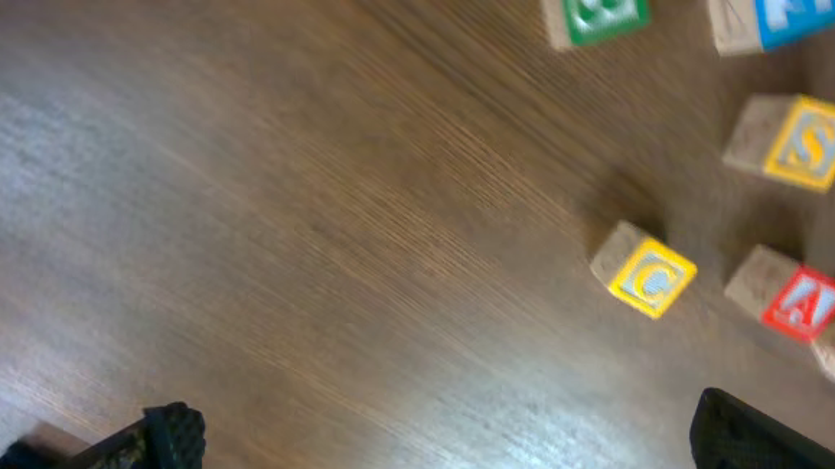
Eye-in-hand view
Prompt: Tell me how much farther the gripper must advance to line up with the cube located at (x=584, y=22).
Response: Approx. 13 centimeters

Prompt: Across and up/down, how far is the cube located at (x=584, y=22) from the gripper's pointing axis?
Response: 6 centimeters right, 8 centimeters up

